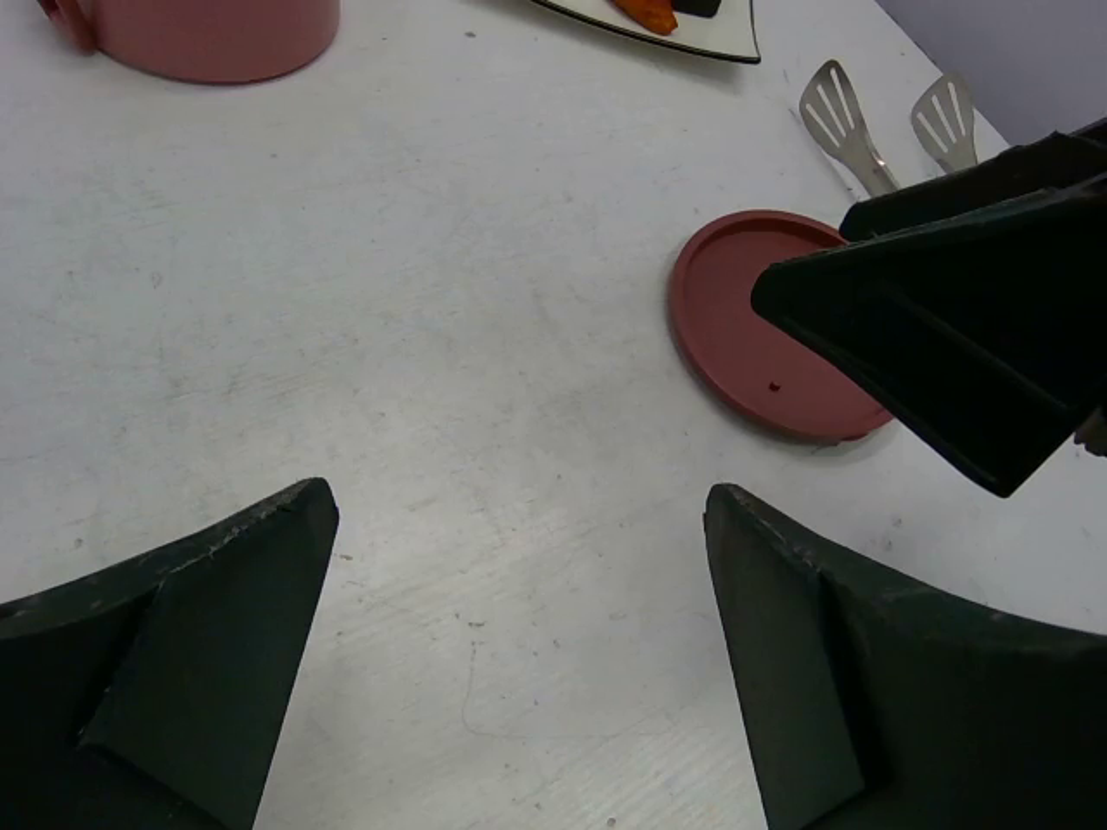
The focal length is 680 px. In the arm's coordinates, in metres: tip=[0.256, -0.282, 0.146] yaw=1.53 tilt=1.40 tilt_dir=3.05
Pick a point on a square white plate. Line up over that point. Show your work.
Square white plate: pixel (723, 38)
Where the gripper would land: (431, 627)
Offset right in the picture ≈ 0.164 m
Offset up in the picture ≈ 0.399 m
Picture right, in the arm's axes = (cos(yaw), sin(yaw)) = (cos(1.53), sin(1.53)) = (0.041, 0.999)
Picture up, in the arm's axes = (-sin(yaw), cos(yaw)) = (-0.999, 0.041)
Move = offset right × picture right + offset up × picture up = 0.164 × (0.041, 0.999) + 0.399 × (-0.999, 0.041) = (-0.392, 0.180) m
Goal = tip + move = (0.256, -0.282) + (-0.392, 0.180) = (-0.136, -0.102) m
Length of the move = √((-0.392)² + 0.180²) = 0.431 m
Lined up already (within 0.02 m)? 0.431 ≥ 0.02, so no
